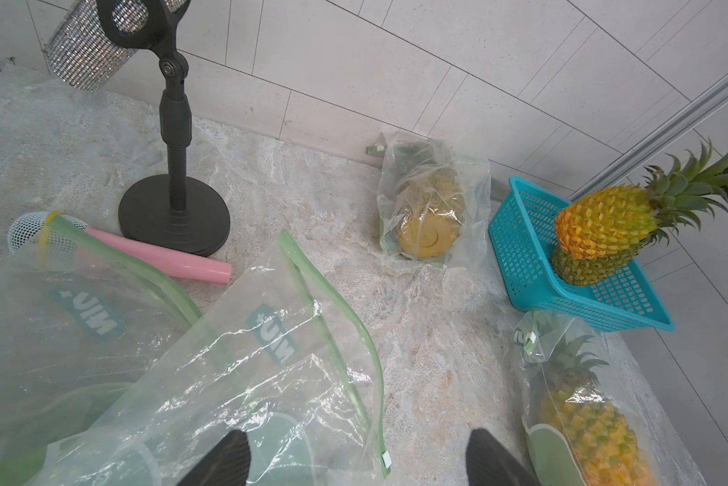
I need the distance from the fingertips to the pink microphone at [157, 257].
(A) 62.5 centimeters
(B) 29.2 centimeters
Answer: B
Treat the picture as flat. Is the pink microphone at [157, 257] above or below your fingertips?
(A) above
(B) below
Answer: A
